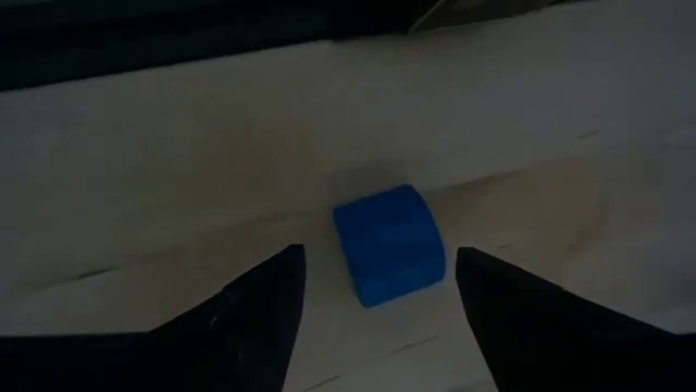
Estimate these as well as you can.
How far away is the blue block from the hand's fingertips, in millimeters?
Distance from the claw tips to the blue block is estimated at 16mm.
